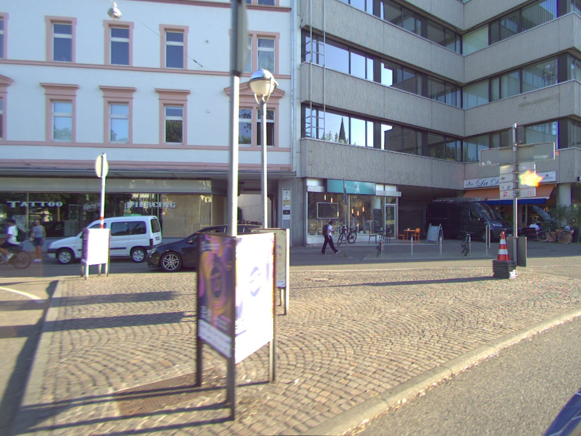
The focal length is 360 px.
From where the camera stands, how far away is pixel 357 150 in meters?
20.8

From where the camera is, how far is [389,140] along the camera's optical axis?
96.1 feet

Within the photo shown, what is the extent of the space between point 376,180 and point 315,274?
13181mm

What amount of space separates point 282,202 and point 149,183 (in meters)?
6.80

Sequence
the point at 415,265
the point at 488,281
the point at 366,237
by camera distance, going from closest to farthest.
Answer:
the point at 488,281
the point at 415,265
the point at 366,237

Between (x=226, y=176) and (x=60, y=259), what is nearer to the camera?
(x=60, y=259)

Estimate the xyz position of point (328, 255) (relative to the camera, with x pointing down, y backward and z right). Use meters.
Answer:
(1.58, -15.91, 1.67)

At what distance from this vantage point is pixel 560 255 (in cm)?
1528

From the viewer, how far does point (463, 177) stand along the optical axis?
26526mm

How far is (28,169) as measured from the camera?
54.1 ft

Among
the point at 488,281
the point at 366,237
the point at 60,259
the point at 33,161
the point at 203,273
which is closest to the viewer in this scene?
the point at 488,281

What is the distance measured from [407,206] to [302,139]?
1241 cm

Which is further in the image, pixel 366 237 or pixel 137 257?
pixel 366 237

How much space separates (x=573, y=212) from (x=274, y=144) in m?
18.1

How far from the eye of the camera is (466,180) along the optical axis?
87.2 ft

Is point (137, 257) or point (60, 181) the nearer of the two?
point (137, 257)

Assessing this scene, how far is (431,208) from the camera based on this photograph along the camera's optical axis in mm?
25267

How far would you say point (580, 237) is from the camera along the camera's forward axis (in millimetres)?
21385

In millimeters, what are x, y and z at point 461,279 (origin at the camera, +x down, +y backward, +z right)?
(1434, -8683, 4145)

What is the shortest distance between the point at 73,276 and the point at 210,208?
31.7 ft

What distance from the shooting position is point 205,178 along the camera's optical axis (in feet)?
60.8

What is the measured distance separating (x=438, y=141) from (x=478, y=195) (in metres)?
7.73

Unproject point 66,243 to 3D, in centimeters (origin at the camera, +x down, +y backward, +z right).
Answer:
(95, -1395, -852)
